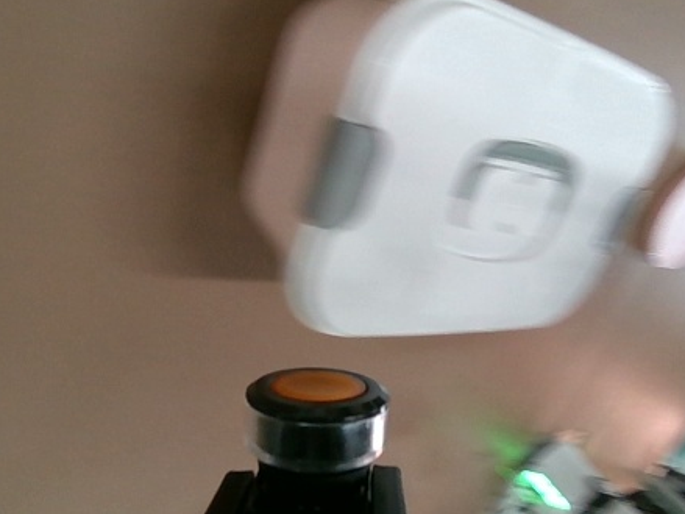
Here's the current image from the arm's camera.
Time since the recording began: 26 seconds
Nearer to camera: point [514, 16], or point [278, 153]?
It looks like point [514, 16] is nearer.
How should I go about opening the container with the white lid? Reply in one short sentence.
Hold the container steady and unlatch the grey clips on its sides before lifting the lid.
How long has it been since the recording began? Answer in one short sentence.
It has been 26 seconds since the recording began.
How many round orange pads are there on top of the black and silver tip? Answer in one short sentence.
There is one round orange pad.
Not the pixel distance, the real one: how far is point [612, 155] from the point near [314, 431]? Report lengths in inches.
Somewhere around 17.3 inches.
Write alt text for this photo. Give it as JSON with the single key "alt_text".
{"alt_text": "A blurry white-lidded container with grey side clips, seen behind a black and silver gripper tip with an orange top."}
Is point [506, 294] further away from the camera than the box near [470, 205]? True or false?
True.
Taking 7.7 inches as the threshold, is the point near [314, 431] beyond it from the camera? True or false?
False.
